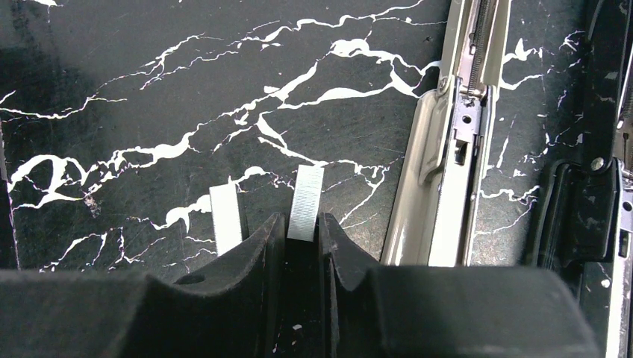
Input: Give an estimate of the distance between the staples at (306, 203) and the marbled table at (149, 112). In cm, please.
Output: 9 cm.
Input: Give the depth of the staples at (306, 203) relative to the camera. In cm, please.
Output: 15 cm.
Input: From end to end, how long is the staples at (306, 203)? In cm, please.
Output: 4 cm.
Input: Order the marbled table at (149, 112) and the stapler at (448, 149) by distance to the camera: which is closest?
Output: The stapler.
